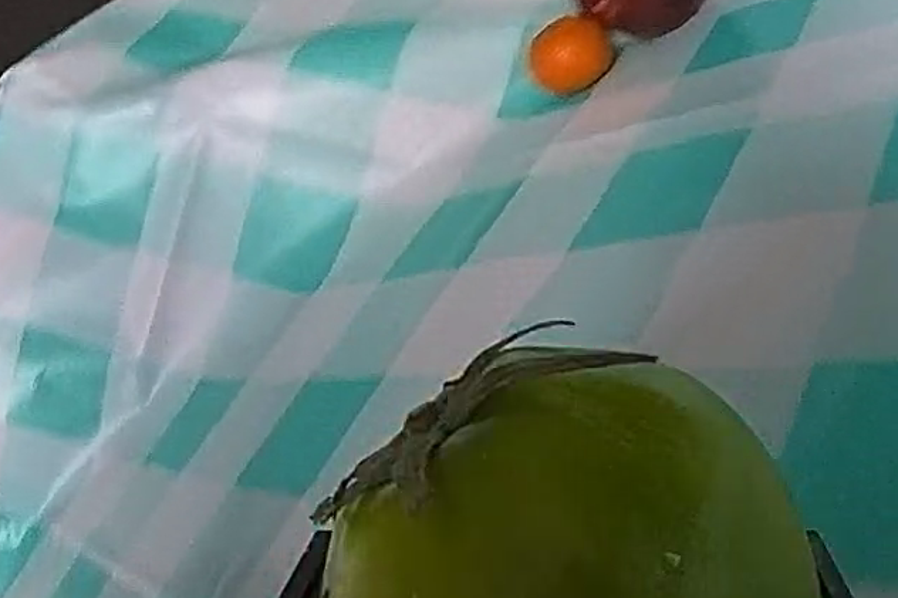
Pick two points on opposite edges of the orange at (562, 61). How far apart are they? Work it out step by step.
Real size ≈ 4.1 cm
Opposite edges: (539, 85), (600, 24)
Size in pixels = √((600 - 539)² + (85 - 24)²) = 86 px
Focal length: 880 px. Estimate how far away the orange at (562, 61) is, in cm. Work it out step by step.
Depth = focal length · real size / size in pixels = 880 · 4.1 / 86 = 42.0 cm
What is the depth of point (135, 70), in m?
0.421
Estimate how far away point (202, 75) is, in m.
0.418
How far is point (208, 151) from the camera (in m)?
0.423
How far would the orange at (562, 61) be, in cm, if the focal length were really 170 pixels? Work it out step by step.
Depth = focal length · real size / size in pixels = 170 · 4.1 / 86 = 8.1 cm
